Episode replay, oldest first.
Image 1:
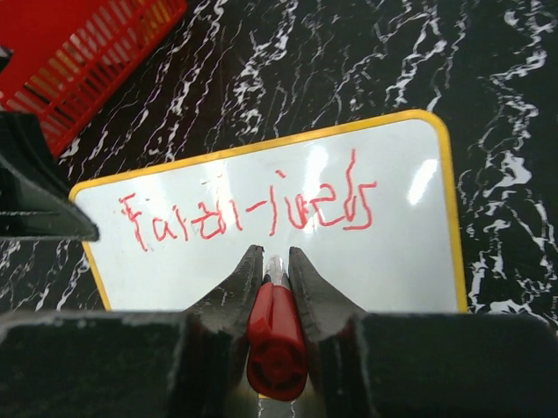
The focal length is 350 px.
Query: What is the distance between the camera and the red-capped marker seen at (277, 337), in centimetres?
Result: ~7.1 cm.
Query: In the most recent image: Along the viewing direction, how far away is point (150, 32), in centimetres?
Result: ~57.8 cm.
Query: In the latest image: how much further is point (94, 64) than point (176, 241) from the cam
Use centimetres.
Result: ~24.4 cm.
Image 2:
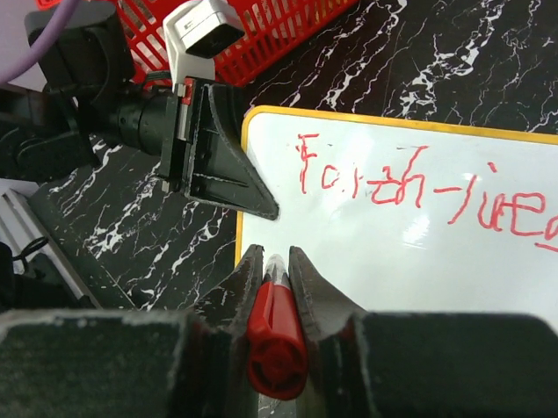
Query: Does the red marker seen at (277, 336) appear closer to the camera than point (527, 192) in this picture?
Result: Yes.
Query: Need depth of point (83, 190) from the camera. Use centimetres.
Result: ~57.9 cm.
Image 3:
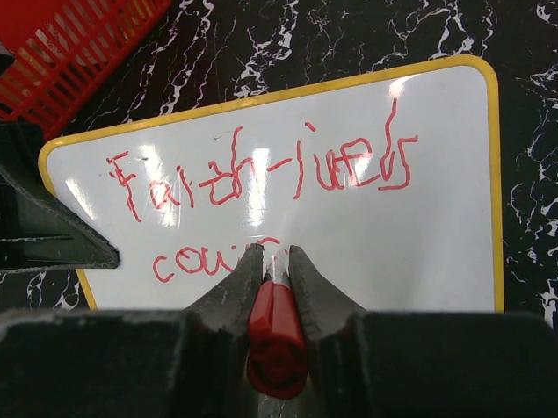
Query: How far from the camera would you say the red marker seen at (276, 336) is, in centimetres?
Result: ~7.0 cm.
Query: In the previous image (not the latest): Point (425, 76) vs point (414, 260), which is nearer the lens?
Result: Point (414, 260).
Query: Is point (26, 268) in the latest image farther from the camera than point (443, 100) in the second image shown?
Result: No.
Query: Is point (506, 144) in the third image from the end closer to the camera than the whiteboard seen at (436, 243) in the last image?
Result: No.
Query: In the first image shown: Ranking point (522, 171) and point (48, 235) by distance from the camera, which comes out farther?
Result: Point (522, 171).
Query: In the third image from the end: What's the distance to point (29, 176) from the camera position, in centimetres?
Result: ~27.7 cm.
